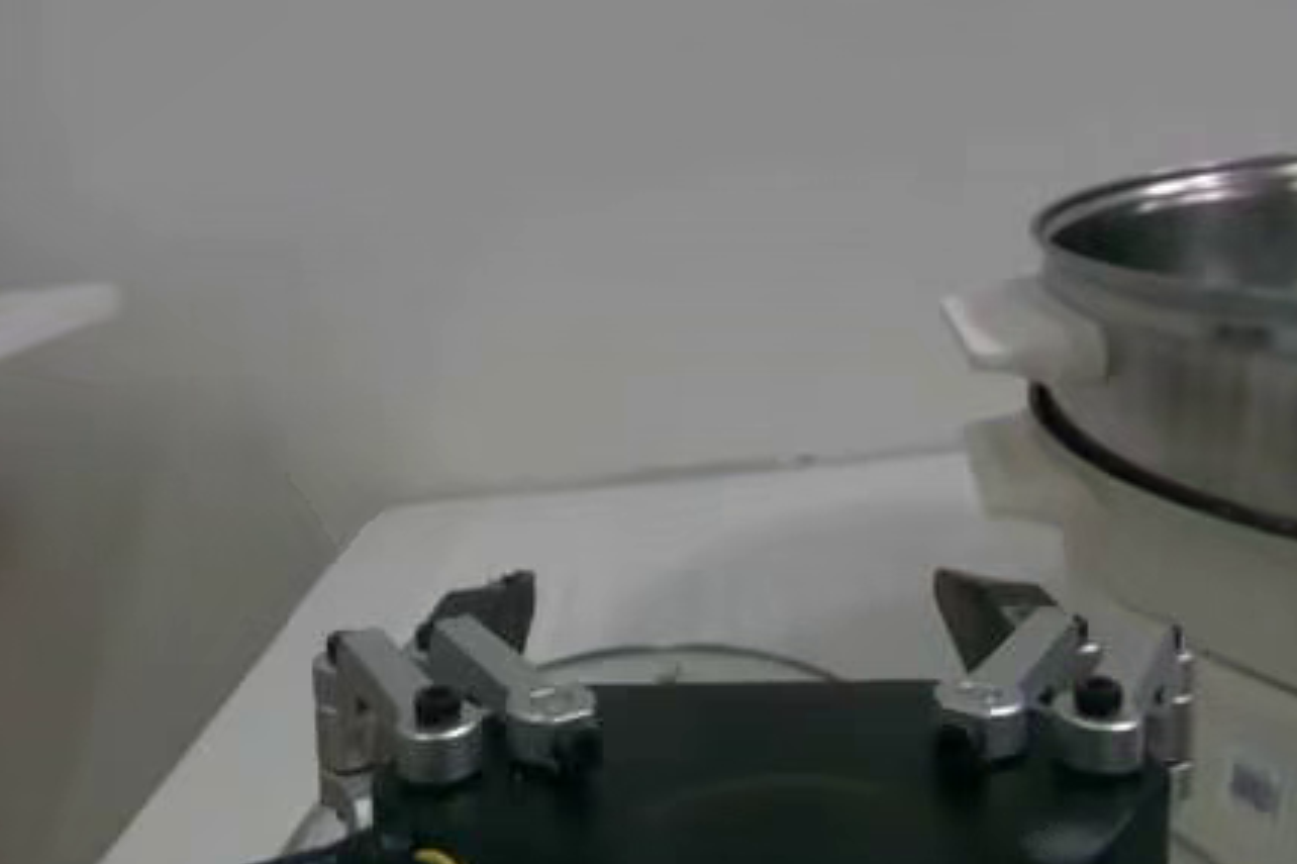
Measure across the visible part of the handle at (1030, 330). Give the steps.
Real size ≈ 5.1 cm
Edges: (953, 330), (1098, 330)
Apparent size = 1098 - 953 = 145 px
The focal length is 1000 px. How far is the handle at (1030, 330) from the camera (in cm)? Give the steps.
Distance = focal length * real size / apparent size = 1000 * 5.1 / 145 = 35.2 cm
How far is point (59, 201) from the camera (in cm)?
72.5
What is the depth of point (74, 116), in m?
0.71
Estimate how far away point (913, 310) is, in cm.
72.1
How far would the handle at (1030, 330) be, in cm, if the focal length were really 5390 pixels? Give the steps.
Distance = focal length * real size / apparent size = 5390 * 5.1 / 145 = 189.6 cm
